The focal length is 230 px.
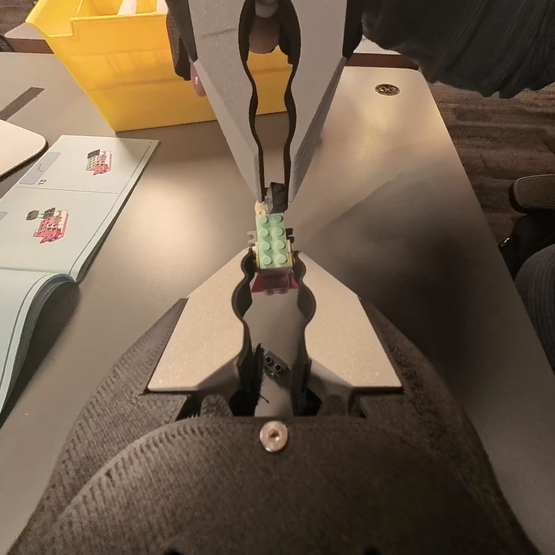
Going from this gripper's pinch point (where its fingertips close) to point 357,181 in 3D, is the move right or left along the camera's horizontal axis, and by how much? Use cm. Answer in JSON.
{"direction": "right", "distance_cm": 8.6}

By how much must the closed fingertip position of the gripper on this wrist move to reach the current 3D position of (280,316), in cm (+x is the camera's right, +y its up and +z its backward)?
(0.2, -4.5, -2.5)

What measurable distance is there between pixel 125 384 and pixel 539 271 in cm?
36.8

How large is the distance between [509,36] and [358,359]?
287 millimetres

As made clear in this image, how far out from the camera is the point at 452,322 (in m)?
0.17

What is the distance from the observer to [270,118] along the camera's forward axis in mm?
310

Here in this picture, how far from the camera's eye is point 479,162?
1327mm

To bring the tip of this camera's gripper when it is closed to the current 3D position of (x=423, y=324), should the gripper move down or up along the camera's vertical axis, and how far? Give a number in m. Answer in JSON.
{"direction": "down", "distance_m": 0.050}

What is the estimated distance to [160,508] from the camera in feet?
0.13

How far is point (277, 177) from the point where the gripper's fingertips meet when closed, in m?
0.14

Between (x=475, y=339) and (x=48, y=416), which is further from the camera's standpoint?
(x=475, y=339)

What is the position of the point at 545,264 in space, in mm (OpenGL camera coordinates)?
(286, 14, -249)

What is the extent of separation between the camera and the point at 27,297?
158 millimetres

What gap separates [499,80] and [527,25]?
0.04m

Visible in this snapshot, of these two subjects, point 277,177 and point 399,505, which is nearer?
point 399,505

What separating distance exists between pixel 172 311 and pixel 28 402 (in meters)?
0.15

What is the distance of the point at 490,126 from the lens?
1.51 meters

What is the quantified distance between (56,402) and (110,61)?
30.5cm

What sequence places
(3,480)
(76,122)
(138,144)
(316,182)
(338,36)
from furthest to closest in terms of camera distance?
(76,122), (138,144), (316,182), (3,480), (338,36)

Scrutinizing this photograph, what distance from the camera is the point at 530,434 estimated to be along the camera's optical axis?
14.1cm

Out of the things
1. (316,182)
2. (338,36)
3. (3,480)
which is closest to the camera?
(338,36)

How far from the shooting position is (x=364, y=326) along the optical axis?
82 millimetres

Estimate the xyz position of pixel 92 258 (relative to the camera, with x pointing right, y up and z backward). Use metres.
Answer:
(-0.161, 0.016, -0.203)

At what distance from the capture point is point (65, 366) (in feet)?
0.52

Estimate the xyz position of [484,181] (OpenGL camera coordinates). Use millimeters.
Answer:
(1105, 514, -1246)

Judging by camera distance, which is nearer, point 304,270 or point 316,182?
point 304,270

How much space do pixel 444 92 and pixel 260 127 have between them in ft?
7.33
